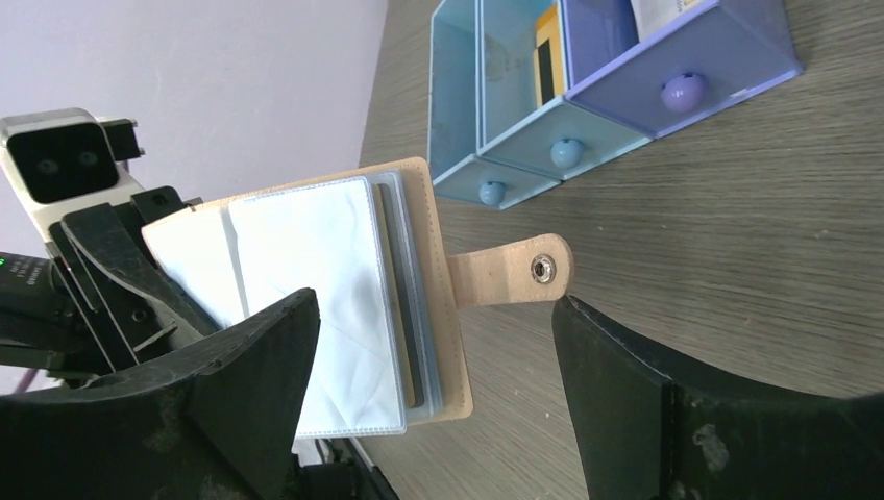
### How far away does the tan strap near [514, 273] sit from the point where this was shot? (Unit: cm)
16.4 centimeters

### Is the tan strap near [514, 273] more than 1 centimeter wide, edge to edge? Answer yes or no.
Yes

